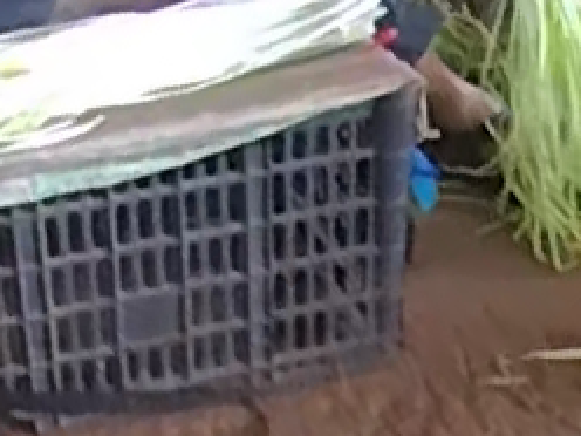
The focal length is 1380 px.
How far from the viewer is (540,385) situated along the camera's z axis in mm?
1333

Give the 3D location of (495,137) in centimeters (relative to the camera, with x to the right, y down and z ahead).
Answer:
(24.3, -9.6, 164.9)

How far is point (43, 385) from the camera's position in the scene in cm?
120.5

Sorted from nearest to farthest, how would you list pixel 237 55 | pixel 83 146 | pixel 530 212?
pixel 83 146
pixel 237 55
pixel 530 212

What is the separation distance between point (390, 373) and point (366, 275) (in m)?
0.103

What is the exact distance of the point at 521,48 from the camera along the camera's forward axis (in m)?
1.580

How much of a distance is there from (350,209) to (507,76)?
1.431 feet

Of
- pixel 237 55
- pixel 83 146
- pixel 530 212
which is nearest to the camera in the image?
pixel 83 146

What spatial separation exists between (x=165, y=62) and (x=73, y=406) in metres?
0.316

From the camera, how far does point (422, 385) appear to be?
1.313 meters

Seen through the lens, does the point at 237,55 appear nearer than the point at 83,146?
No

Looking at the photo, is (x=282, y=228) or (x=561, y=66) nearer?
(x=282, y=228)

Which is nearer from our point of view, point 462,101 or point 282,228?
point 282,228

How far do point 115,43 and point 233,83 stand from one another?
0.113 m

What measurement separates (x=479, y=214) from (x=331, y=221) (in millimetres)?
358

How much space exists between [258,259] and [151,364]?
13.6cm

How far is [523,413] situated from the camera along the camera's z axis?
1288mm

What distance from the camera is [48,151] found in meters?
1.137

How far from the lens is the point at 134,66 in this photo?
120.9 cm

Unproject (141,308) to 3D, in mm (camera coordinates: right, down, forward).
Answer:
(-132, 80, 1221)

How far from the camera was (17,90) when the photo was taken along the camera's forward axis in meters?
1.136

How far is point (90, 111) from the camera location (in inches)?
45.97

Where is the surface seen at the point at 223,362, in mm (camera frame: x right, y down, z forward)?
(-61, 132, 1265)
